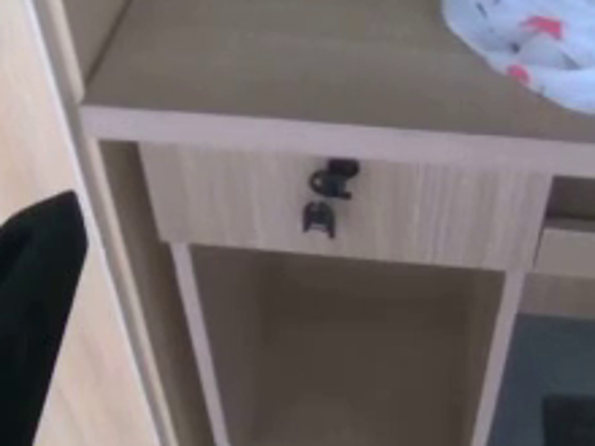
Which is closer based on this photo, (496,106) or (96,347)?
(496,106)

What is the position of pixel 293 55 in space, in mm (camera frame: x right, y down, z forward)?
(0, -109, 583)

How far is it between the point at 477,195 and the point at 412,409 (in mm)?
463

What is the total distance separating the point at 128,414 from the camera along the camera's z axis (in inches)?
31.46

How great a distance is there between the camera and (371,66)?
57.3 cm

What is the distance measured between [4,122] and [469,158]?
0.290m

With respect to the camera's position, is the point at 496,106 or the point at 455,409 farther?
the point at 455,409

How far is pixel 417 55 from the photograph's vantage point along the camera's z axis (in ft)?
1.902

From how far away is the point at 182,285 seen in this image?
0.697m

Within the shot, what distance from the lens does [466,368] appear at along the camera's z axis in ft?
3.067

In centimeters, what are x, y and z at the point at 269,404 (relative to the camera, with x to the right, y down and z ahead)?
(-2.7, 20.1, 98.8)

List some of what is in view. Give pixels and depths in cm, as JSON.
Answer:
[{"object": "worktop", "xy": [288, 22], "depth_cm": 60.5}]

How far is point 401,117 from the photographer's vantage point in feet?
1.772

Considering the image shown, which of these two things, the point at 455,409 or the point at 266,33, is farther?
the point at 455,409

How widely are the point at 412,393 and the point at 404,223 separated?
44.1 cm

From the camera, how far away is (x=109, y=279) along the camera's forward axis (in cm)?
66.7

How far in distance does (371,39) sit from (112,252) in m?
0.243

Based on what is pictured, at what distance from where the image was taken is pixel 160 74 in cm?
57.3
